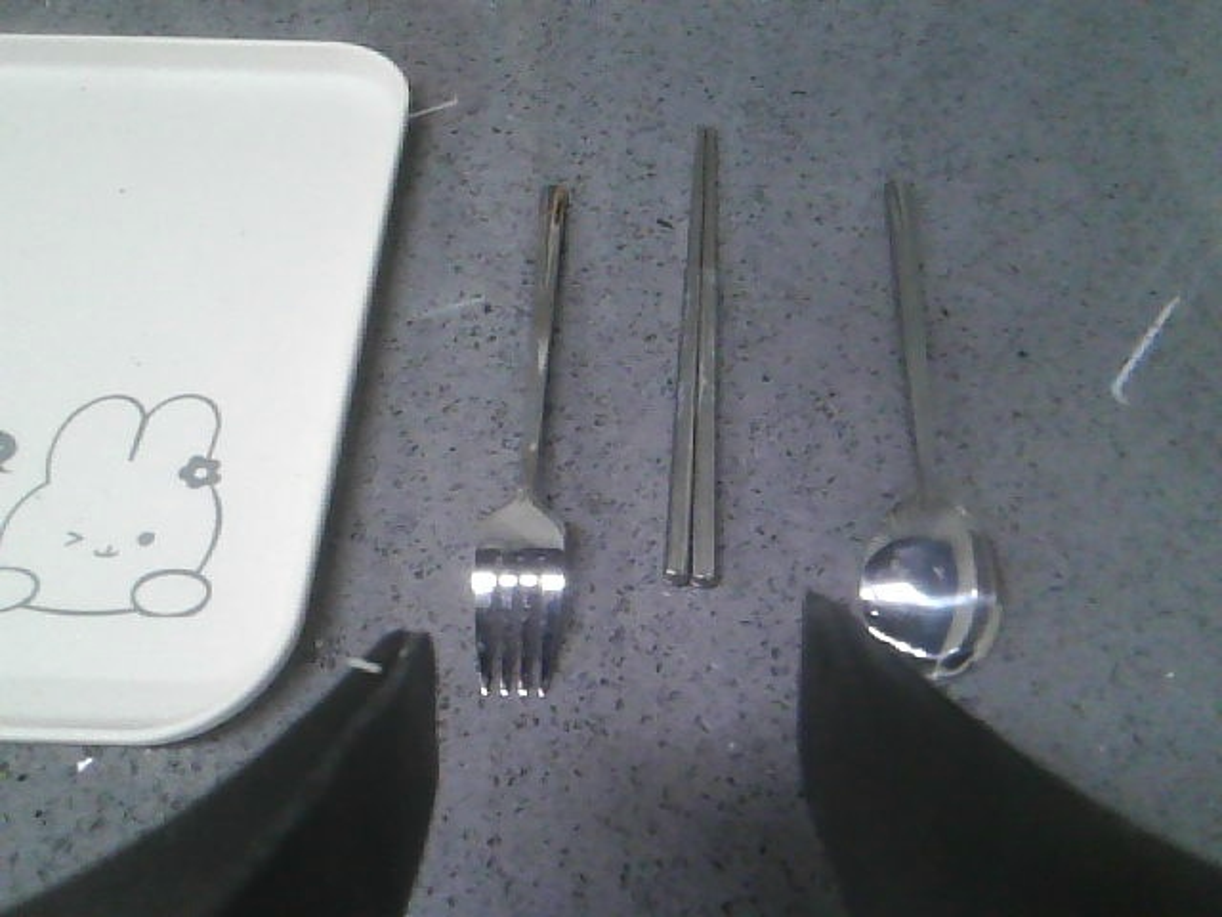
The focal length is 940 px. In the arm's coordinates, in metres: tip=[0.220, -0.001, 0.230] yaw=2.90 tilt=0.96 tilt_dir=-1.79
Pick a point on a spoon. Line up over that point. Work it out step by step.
Spoon: pixel (927, 591)
Spot straight below the gripper: (648, 878)
Gap right in the picture: about 0.079 m
Gap up in the picture: about 0.070 m
Picture right, in the arm's axes = (cos(yaw), sin(yaw)) = (cos(2.90), sin(2.90)) = (-0.971, 0.239)
Picture up, in the arm's axes = (-sin(yaw), cos(yaw)) = (-0.239, -0.971)
Move = gap right * picture right + gap up * picture up = 0.079 * (-0.971, 0.239) + 0.070 * (-0.239, -0.971) = (-0.093, -0.049) m
New position = tip + move = (0.220, -0.001) + (-0.093, -0.049) = (0.127, -0.050) m
Length of the move = sqrt((-0.093)^2 + (-0.049)^2) = 0.105 m
Already lined up (within 0.02 m)? 0.105 >= 0.02, so no
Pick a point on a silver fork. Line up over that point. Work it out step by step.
Silver fork: pixel (520, 554)
Spot straight below the gripper: (648, 878)
Gap right in the picture: about -0.032 m
Gap up in the picture: about 0.081 m
Picture right, in the arm's axes = (cos(yaw), sin(yaw)) = (cos(2.90), sin(2.90)) = (-0.971, 0.239)
Picture up, in the arm's axes = (-sin(yaw), cos(yaw)) = (-0.239, -0.971)
Move = gap right * picture right + gap up * picture up = -0.032 * (-0.971, 0.239) + 0.081 * (-0.239, -0.971) = (0.012, -0.086) m
New position = tip + move = (0.220, -0.001) + (0.012, -0.086) = (0.232, -0.087) m
Length of the move = sqrt(0.012^2 + (-0.086)^2) = 0.087 m
Already lined up (within 0.02 m)? 0.087 >= 0.02, so no
